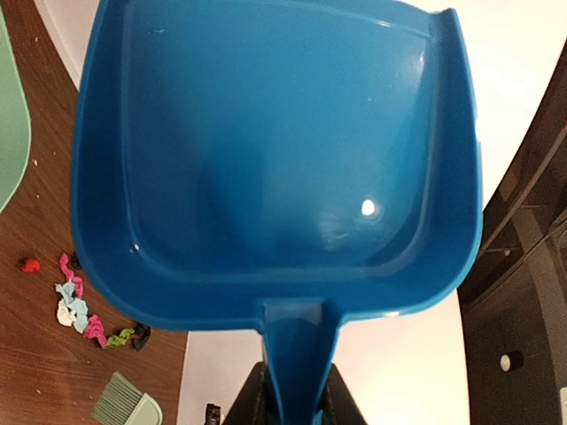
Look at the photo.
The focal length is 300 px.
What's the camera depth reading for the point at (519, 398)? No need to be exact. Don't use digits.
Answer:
one hundred seventy centimetres
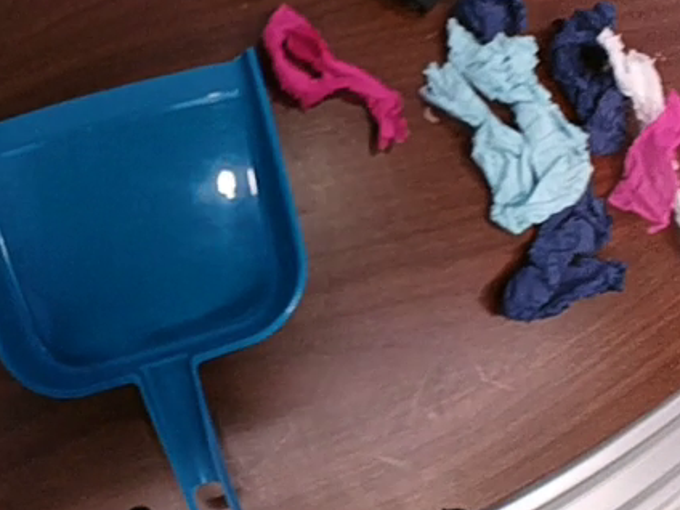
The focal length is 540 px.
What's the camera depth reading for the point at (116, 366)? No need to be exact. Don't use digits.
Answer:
eighteen centimetres
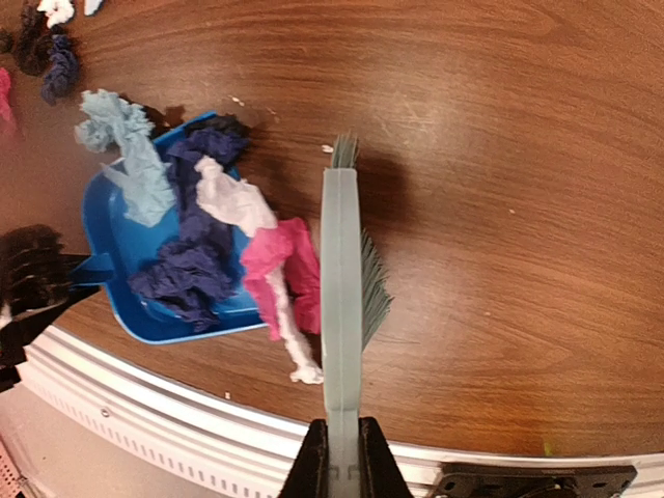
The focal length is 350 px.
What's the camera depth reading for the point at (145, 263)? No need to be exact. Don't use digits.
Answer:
twenty-one centimetres
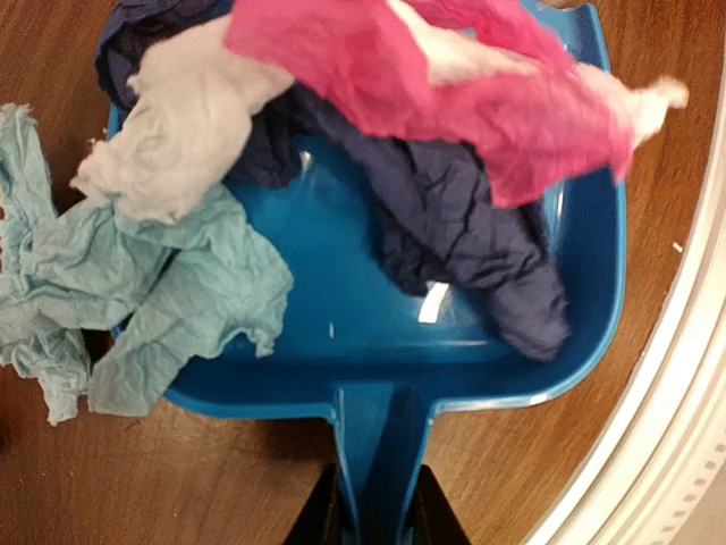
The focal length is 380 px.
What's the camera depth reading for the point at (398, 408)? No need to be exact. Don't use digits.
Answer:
eight centimetres
